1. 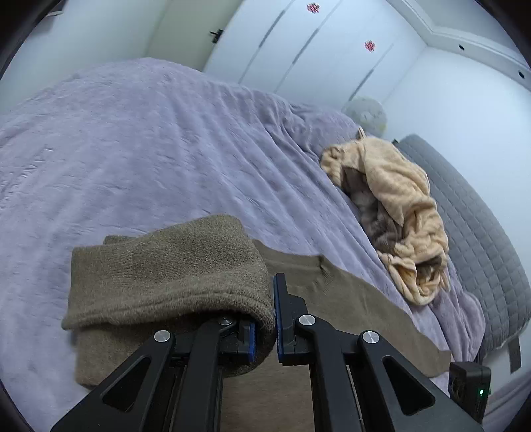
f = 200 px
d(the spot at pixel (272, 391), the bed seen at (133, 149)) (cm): 41.0
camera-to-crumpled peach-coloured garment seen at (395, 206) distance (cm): 48.1
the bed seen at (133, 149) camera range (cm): 28.5
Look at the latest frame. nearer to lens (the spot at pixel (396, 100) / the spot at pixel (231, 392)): spot at pixel (231, 392)
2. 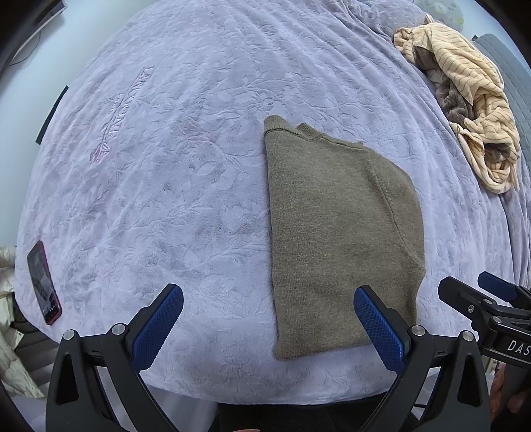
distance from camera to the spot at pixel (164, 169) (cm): 26.3
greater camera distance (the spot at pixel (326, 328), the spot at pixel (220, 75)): spot at pixel (220, 75)
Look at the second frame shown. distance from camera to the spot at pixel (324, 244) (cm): 25.5
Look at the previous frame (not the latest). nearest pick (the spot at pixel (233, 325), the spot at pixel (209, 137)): spot at pixel (233, 325)
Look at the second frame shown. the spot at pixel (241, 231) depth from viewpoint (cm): 25.5
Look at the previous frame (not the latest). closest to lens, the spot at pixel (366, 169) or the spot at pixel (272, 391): spot at pixel (272, 391)
